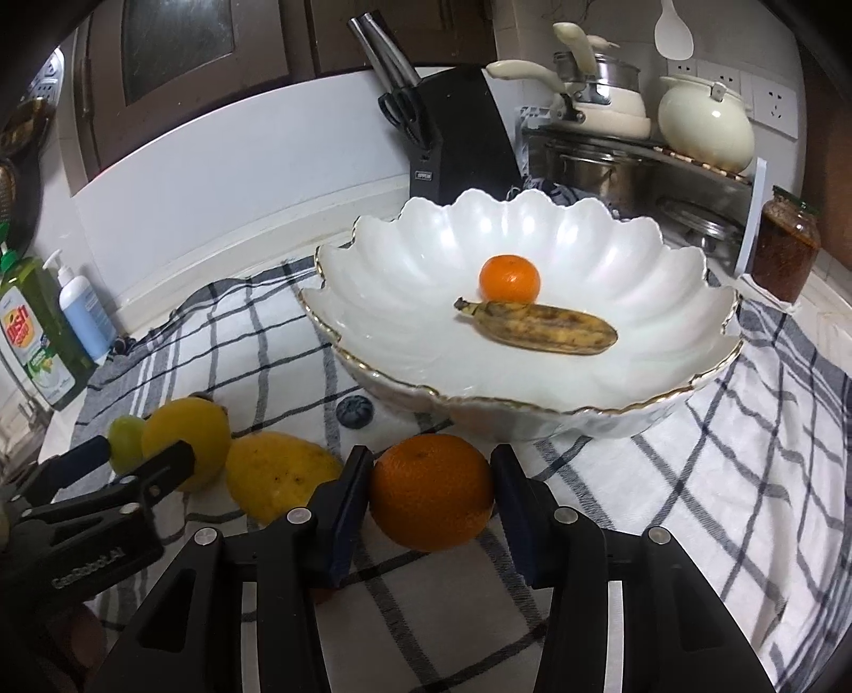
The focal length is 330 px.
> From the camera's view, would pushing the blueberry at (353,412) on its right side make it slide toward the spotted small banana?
No
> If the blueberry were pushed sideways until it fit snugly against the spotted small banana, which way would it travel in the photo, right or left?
Right
